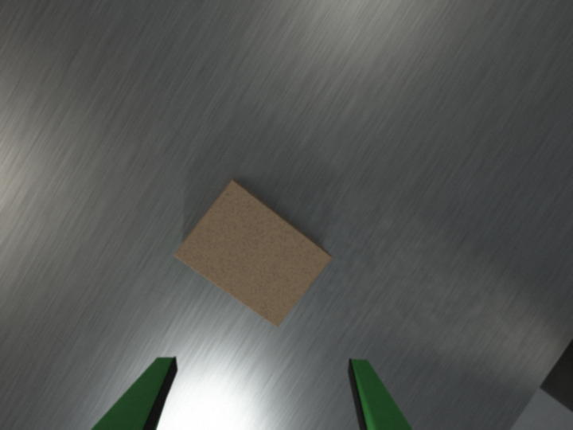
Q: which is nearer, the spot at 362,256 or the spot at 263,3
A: the spot at 263,3
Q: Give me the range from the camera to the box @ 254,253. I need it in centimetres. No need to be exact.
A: 22 cm
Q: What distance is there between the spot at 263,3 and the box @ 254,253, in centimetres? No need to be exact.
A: 17 cm
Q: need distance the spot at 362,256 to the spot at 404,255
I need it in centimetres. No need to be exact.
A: 3 cm
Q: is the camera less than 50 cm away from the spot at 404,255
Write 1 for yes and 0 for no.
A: 1
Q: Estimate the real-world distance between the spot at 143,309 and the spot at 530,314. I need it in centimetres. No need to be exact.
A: 32 cm
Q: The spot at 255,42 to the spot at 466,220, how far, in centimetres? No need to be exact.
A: 21 cm
